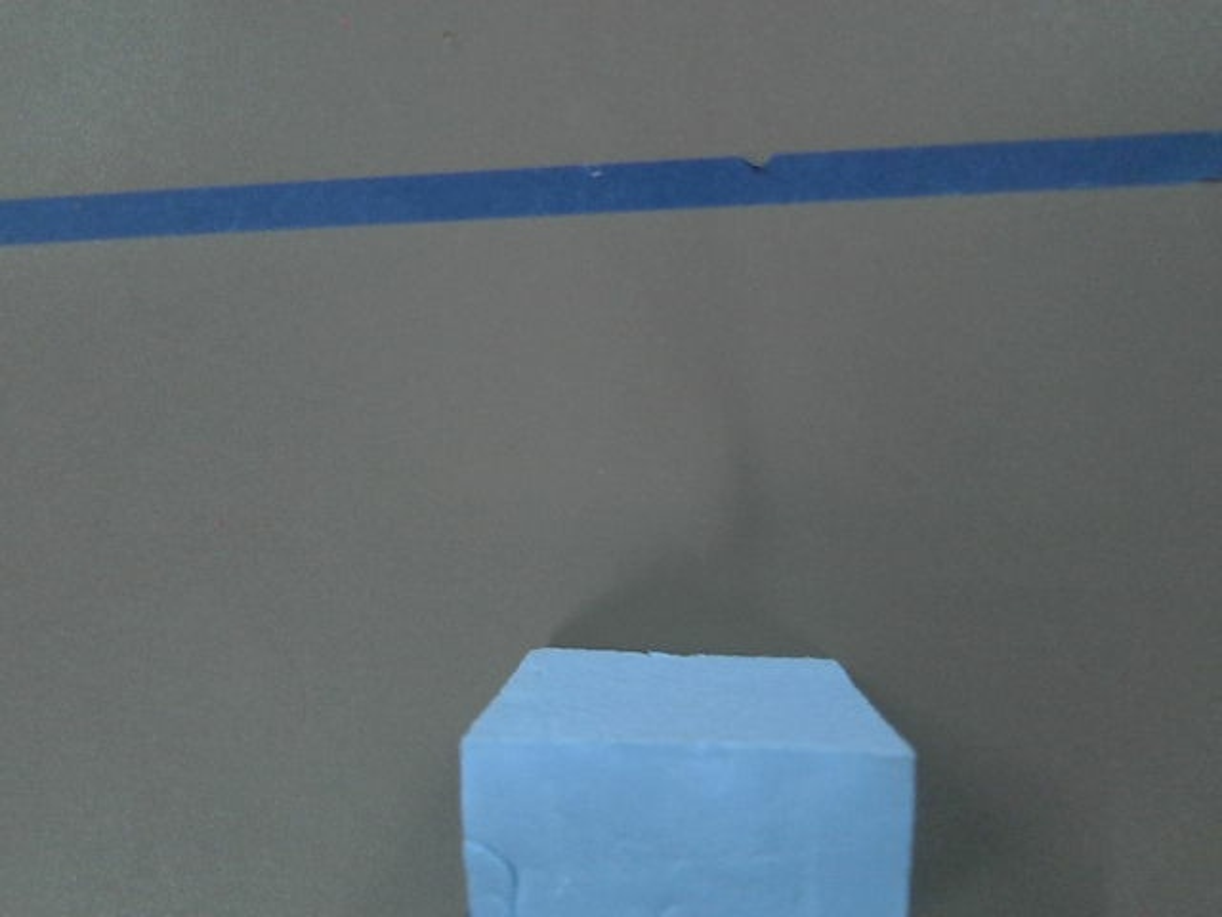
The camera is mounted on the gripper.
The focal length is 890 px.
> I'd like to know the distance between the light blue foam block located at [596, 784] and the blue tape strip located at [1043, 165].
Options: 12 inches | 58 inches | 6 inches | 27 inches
6 inches
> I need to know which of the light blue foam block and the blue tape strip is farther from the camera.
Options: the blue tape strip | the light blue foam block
the blue tape strip
